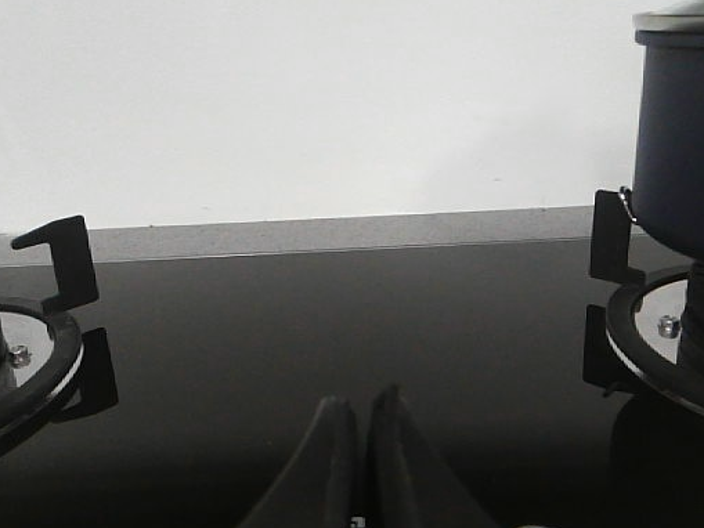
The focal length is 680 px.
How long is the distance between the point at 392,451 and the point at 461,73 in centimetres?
47.7

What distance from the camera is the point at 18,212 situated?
0.573 metres

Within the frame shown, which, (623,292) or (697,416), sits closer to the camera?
(697,416)

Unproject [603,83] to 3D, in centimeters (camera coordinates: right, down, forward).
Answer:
(19.7, -14.1, 53.2)

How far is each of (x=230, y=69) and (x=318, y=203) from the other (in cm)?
12.7

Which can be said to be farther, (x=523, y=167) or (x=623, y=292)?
(x=523, y=167)

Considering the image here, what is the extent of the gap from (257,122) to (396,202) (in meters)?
0.130

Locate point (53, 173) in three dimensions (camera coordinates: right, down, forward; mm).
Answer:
(-242, -74, 560)

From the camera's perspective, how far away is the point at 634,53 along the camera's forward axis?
1.720ft

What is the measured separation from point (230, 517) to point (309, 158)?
35.5 centimetres

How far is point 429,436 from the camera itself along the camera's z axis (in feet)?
0.934

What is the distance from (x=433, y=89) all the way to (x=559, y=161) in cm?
12.0

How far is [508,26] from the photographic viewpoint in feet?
1.698

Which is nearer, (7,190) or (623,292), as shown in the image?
(623,292)

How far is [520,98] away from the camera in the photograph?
53.7cm

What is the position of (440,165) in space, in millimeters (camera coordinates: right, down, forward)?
(73, -81, 557)

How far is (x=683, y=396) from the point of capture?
28.0 centimetres

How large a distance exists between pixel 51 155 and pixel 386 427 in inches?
20.79

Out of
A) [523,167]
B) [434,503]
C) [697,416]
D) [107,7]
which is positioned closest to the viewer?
[434,503]

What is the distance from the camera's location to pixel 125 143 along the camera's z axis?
1.802 ft

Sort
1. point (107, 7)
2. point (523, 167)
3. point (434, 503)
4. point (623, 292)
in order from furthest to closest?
point (523, 167)
point (107, 7)
point (623, 292)
point (434, 503)

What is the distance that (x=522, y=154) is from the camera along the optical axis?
1.813 ft

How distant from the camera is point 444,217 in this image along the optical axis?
55.0 centimetres
